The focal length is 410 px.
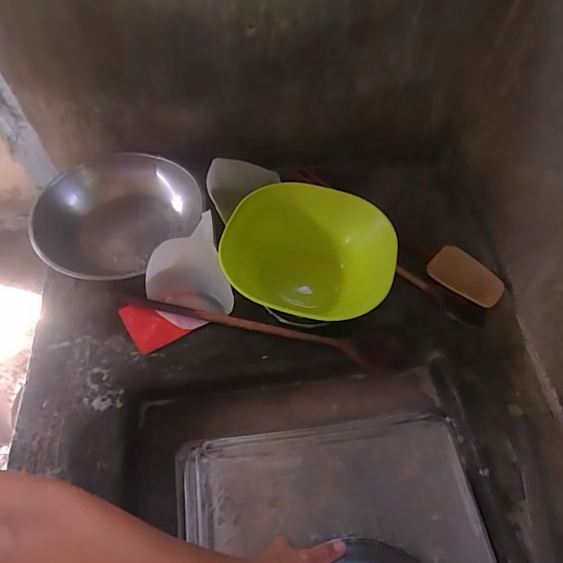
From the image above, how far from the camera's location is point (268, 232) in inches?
24.88

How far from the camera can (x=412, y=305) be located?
2.026 feet

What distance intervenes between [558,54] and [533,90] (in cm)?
5.0

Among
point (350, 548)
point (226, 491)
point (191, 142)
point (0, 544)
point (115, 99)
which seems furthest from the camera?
point (191, 142)

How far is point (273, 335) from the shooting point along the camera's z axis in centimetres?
57.7

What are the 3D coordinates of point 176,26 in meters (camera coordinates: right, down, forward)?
(-0.136, -0.332, 0.556)

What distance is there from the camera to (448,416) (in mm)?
560

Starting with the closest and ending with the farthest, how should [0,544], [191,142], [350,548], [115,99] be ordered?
[0,544] < [350,548] < [115,99] < [191,142]

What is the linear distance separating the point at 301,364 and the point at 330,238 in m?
0.206

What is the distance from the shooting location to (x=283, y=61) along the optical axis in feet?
2.018

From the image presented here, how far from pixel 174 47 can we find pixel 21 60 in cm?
20.0

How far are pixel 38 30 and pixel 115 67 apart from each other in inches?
3.72

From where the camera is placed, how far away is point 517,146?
601mm

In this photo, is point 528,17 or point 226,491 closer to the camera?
point 226,491

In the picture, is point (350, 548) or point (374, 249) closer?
point (350, 548)

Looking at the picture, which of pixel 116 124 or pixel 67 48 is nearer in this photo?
pixel 67 48

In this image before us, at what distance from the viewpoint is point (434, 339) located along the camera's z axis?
1.949ft

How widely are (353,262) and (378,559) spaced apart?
368 millimetres

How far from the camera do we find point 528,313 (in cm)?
58.9

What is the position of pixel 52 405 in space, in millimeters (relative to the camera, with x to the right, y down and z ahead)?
(-285, 156, 530)

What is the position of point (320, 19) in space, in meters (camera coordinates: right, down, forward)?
(0.054, -0.357, 0.574)

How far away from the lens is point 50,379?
551 mm

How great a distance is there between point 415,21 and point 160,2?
0.347m
